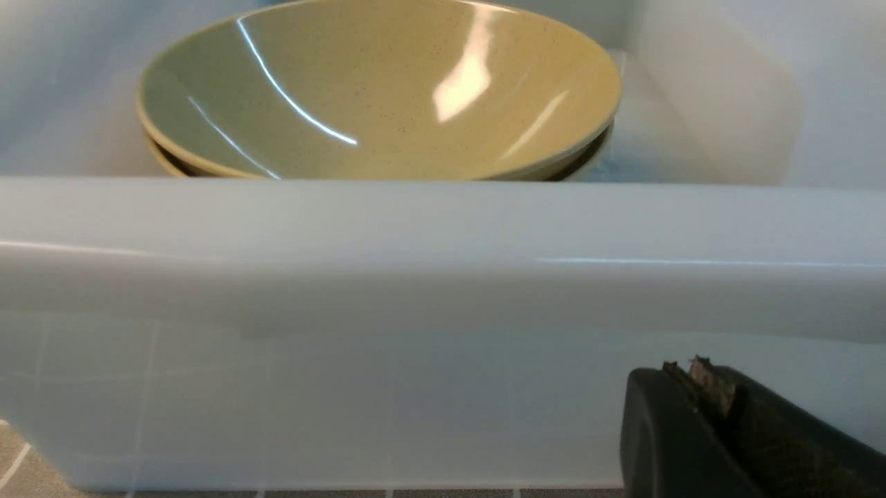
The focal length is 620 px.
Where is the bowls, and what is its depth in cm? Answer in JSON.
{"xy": [381, 89], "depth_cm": 38.0}
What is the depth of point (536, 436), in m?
0.196
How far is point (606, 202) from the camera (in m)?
0.140
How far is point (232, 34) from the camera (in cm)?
33.3
